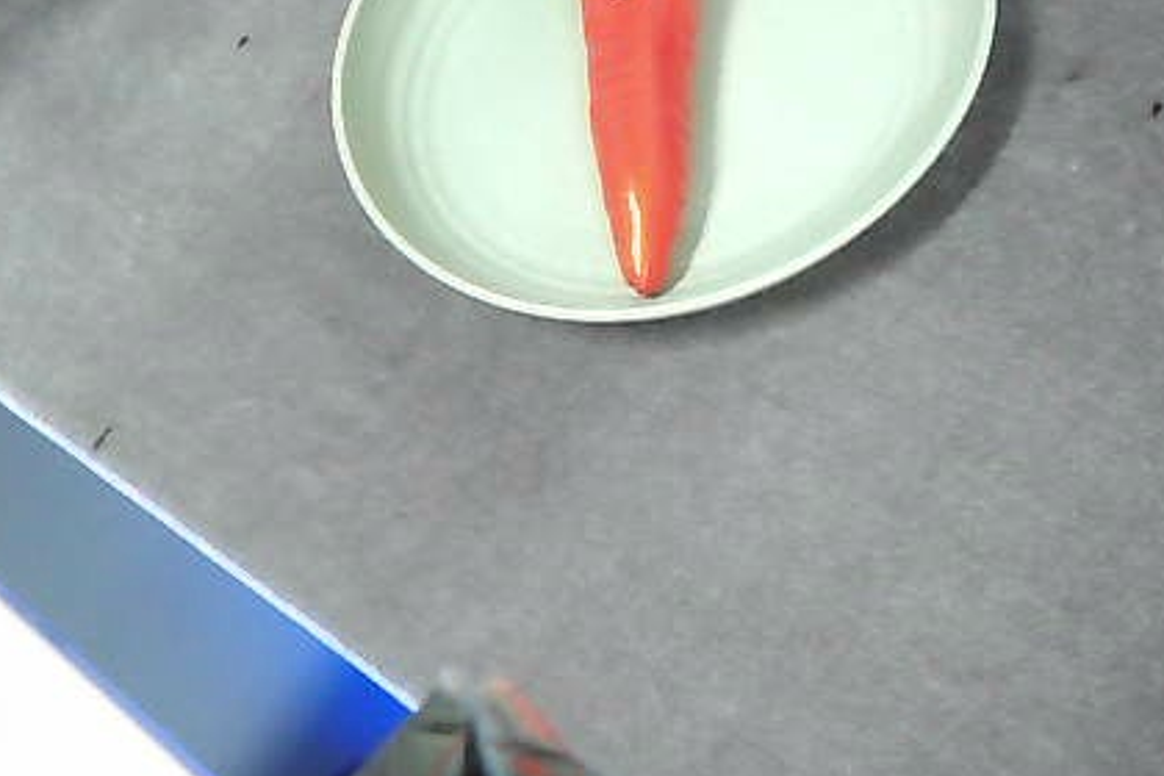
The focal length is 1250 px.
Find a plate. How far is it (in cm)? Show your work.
Position in the image: (841, 37)
Edge pixels: (333, 131), (996, 10)
Span in the image = √((996 - 333)² + (131 - 10)²) = 674 px
Physical span ≈ 19.8 cm
Depth = focal length · physical span / span in the image = 1250 · 19.8 / 674 = 36.7 cm
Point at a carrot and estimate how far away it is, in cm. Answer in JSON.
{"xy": [644, 45], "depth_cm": 36.5}
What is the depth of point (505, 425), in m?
0.371
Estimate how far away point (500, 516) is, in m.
0.360
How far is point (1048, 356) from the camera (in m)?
0.331
